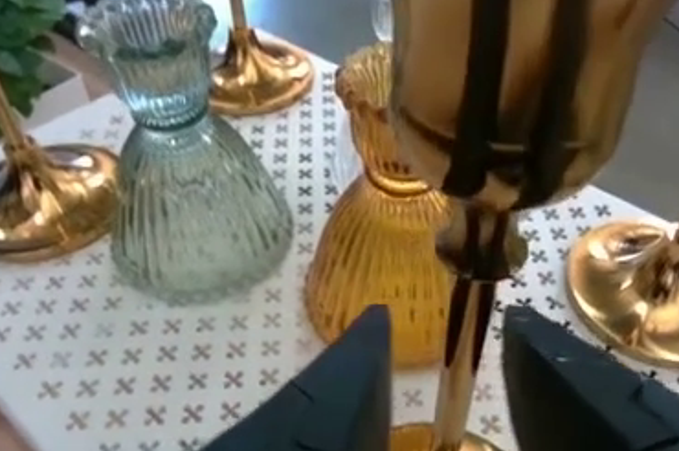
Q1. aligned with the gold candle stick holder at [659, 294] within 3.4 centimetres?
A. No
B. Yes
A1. A

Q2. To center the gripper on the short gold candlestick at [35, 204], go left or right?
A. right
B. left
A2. B

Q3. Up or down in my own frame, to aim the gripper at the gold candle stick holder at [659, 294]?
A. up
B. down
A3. B

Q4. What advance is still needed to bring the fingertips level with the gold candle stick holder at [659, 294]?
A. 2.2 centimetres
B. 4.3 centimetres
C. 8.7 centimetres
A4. C

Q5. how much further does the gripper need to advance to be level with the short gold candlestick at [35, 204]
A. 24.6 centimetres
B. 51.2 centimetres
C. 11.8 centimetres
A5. C

